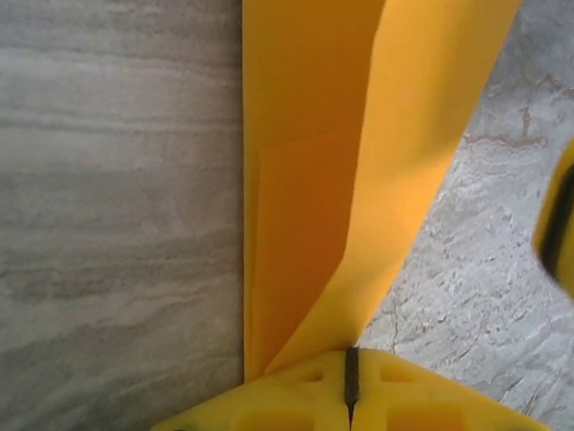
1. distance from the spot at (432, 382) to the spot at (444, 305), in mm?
47 millimeters
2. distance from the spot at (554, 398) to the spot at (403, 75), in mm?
204 millimeters
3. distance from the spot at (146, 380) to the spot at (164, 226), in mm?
21 millimeters
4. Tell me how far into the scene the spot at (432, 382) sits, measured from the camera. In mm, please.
75 millimeters
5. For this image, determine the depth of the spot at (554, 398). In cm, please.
20.9 centimeters
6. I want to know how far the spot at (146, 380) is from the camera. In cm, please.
6.9 centimeters
